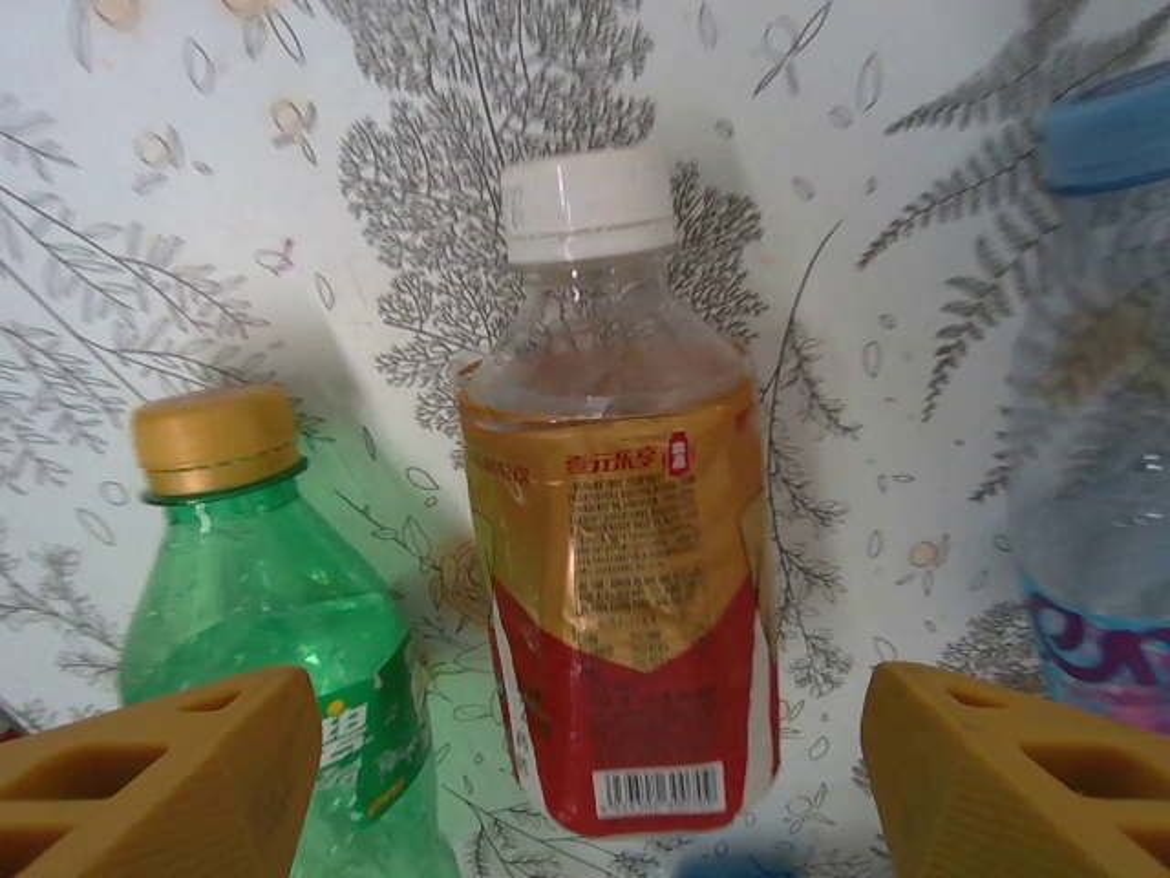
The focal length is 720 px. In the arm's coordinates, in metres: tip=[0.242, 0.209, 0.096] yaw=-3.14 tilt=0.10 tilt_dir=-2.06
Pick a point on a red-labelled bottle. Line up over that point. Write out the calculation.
Red-labelled bottle: at (624, 604)
Where the gripper would land: (582, 574)
Offset right in the picture ~ 0.007 m
Offset up in the picture ~ -0.006 m
Picture right, in the arm's axes = (cos(yaw), sin(yaw)) = (cos(-3.14), sin(-3.14)) = (-1.000, -0.002)
Picture up, in the arm's axes = (-sin(yaw), cos(yaw)) = (0.002, -1.000)
Move = offset right * picture right + offset up * picture up = 0.007 * (-1.000, -0.002) + (-0.006) * (0.002, -1.000) = (-0.007, 0.006) m
Target = tip + move = (0.242, 0.209) + (-0.007, 0.006) = (0.235, 0.215) m
Distance to move = sqrt((-0.007)**2 + 0.006**2) = 0.009 m
Lined up before the move (within 0.02 m)? 0.009 < 0.02, so yes
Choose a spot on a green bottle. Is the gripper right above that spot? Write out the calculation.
Green bottle: at (275, 621)
Where the gripper would land: (582, 574)
Offset right in the picture ~ -0.061 m
Offset up in the picture ~ -0.021 m
Picture right, in the arm's axes = (cos(yaw), sin(yaw)) = (cos(-3.14), sin(-3.14)) = (-1.000, -0.002)
Picture up, in the arm's axes = (-sin(yaw), cos(yaw)) = (0.002, -1.000)
Move = offset right * picture right + offset up * picture up = -0.061 * (-1.000, -0.002) + (-0.021) * (0.002, -1.000) = (0.061, 0.021) m
Target = tip + move = (0.242, 0.209) + (0.061, 0.021) = (0.303, 0.230) m
Distance to move = sqrt(0.061**2 + 0.021**2) = 0.065 m
Lined up (within 0.02 m)? 0.065 >= 0.02, so no
